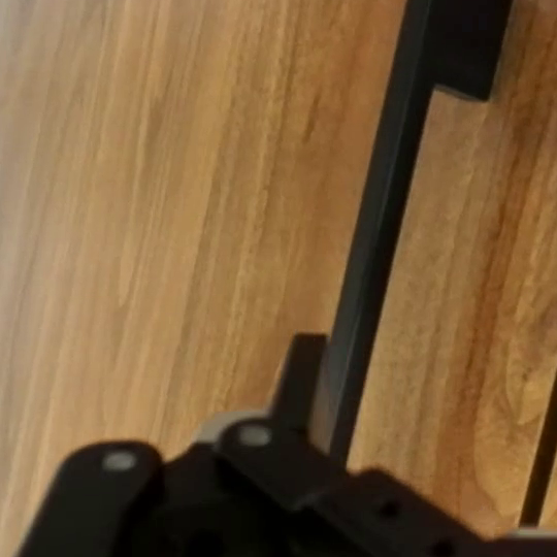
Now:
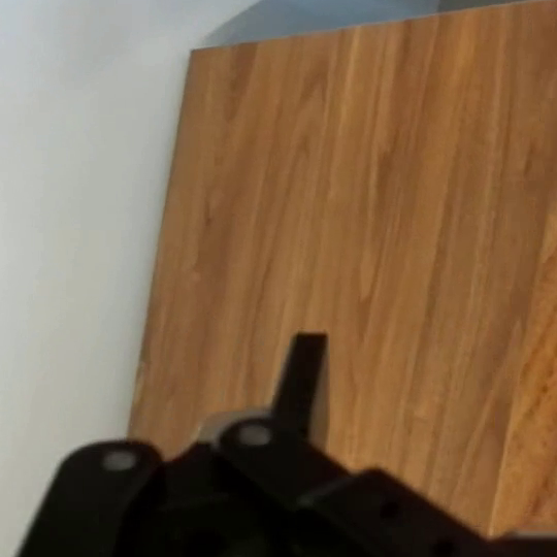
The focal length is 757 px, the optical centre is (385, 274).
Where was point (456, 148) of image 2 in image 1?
[232, 96]
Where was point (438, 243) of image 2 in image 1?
[202, 235]
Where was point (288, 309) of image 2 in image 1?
[49, 308]
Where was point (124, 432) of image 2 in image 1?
out of view
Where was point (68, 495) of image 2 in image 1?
on the gripper
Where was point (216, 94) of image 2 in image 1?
[7, 17]
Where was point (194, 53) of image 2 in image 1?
out of view
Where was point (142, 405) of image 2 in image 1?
out of view
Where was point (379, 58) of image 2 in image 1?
out of view
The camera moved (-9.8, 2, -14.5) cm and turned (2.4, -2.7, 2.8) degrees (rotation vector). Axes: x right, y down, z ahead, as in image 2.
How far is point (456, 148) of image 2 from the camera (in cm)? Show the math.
In image 1: (232, 96)
Lens distortion: small
Without the rotation = (232, 96) rotated by (-2.4, 2.7, -2.8) degrees = (262, 137)
Shift in x = 262 - 456 = -194 px
Pixels from centre = 262 - 385 = -123 px
Depth = (focal length × move right - pixels from centre × move ahead) / shift = (757 × (-9.8) - (-123) × (-14.5)) / (-194) = (-7418.6 - 1783.5) / (-194) = -9202.1 / (-194) = 47.4 cm
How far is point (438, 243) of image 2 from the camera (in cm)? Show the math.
In image 1: (202, 235)
Lens distortion: small
Without the rotation = (202, 235) rotated by (-2.4, 2.7, -2.8) degrees = (239, 275)
Shift in x = 239 - 438 = -199 px
Pixels from centre = 239 - 385 = -146 px
Depth = (focal length × move right - pixels from centre × move ahead) / shift = (757 × (-9.8) - (-146) × (-14.5)) / (-199) = (-7418.6 - 2117) / (-199) = -9535.6 / (-199) = 47.9 cm
